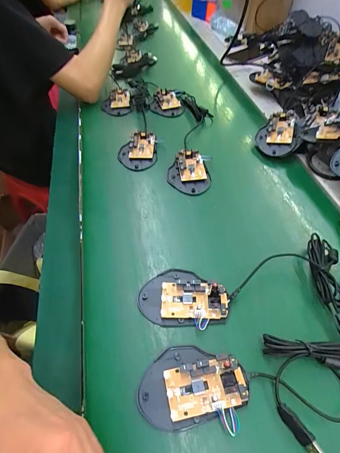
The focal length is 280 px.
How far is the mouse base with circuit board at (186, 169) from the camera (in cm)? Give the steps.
Edges: (188, 150), (189, 195)
Physical size ≈ 8.0 cm
Size in the image = √((189 − 188)² + (195 − 150)²) = 45 px
Distance from the camera = focal length × physical size / size in the image = 280 × 8.0 / 45 = 49.8 cm
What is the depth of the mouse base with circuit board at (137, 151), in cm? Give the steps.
Edges: (137, 131), (137, 171)
Physical size ≈ 7.7 cm
Size in the image = 171 − 131 = 40 px
Distance from the camera = focal length × physical size / size in the image = 280 × 7.7 / 40 = 53.9 cm
